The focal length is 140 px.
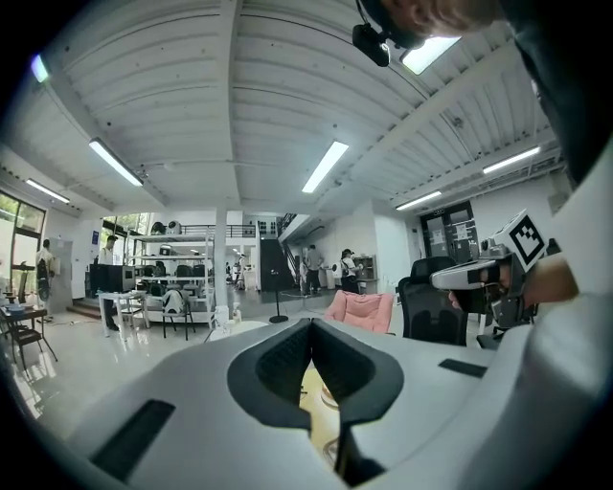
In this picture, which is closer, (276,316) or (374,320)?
(374,320)

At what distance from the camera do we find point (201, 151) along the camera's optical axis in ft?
5.35

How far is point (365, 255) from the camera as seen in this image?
3689 millimetres

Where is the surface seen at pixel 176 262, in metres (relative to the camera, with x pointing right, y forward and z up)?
(-2.995, 2.584, -0.367)

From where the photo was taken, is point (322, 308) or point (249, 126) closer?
point (249, 126)

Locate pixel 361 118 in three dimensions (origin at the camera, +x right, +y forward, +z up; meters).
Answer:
(0.639, 1.369, 1.577)

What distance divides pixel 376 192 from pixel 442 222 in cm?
254.0

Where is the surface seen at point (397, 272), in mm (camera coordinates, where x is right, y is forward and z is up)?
(2311, 3451, -683)

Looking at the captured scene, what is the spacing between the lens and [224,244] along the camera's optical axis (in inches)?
118.49

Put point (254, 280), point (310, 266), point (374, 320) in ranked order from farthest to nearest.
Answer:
point (254, 280), point (310, 266), point (374, 320)

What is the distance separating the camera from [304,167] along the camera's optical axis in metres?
2.38

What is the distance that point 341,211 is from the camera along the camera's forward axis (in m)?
4.07

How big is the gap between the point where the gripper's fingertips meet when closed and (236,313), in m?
1.35

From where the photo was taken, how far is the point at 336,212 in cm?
402.4

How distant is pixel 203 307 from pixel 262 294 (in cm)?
187.3

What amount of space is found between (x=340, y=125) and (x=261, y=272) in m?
4.79

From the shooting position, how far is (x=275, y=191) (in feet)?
10.41

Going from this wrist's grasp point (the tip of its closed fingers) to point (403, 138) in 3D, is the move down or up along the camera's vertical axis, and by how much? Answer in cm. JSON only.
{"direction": "up", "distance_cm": 147.6}

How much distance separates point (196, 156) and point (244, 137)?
888mm

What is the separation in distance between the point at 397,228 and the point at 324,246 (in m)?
2.48

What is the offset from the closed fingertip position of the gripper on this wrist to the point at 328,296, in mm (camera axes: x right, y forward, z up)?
(498, 3668, -1297)

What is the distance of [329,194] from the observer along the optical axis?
10.329 ft

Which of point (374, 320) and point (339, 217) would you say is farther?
point (339, 217)

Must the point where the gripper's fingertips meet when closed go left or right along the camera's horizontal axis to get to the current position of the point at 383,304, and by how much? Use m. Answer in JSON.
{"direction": "right", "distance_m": 0.688}

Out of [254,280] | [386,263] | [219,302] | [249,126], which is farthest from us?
[254,280]

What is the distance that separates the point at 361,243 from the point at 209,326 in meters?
4.07

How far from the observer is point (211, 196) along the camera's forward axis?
2985mm
